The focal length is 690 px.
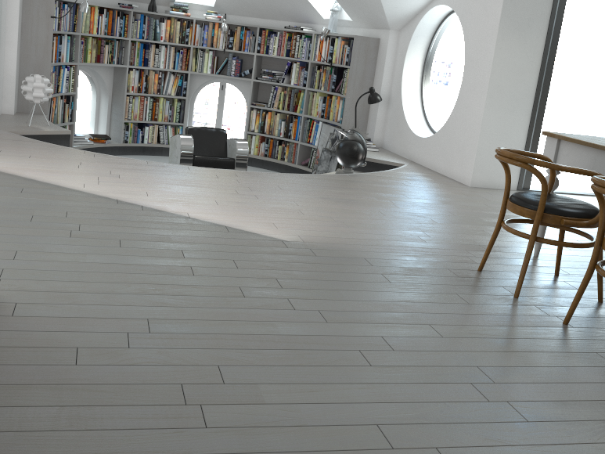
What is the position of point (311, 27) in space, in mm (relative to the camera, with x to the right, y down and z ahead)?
(138, -2871, 9855)

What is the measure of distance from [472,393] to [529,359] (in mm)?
489

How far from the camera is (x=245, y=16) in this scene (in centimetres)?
1013

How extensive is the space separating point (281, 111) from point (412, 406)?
7.90m

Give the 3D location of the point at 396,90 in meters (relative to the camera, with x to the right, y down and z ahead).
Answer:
(1.16, -1.69, 8.56)

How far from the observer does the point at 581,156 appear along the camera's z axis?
411 centimetres

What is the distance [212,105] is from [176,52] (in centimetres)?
2477

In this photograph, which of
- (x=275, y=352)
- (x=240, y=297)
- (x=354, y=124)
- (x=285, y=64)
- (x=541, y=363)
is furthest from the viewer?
(x=285, y=64)

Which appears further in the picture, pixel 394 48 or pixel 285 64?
pixel 285 64

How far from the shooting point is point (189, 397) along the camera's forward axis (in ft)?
7.32

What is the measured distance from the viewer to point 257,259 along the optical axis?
3699 millimetres

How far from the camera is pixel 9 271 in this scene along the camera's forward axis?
305cm

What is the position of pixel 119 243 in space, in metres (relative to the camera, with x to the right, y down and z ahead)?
(-0.97, 0.09, 3.64)

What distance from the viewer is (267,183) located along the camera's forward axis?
570 centimetres

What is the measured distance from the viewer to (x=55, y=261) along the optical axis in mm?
3256

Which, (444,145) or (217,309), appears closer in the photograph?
(217,309)

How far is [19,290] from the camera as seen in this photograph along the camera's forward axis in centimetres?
286

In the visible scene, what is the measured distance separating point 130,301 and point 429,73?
20.0 meters

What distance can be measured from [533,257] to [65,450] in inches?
134

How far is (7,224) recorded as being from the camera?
146 inches

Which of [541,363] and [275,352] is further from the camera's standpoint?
[541,363]

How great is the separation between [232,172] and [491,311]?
3.09m

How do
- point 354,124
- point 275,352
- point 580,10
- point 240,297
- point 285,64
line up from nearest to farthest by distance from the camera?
point 275,352 → point 240,297 → point 354,124 → point 285,64 → point 580,10
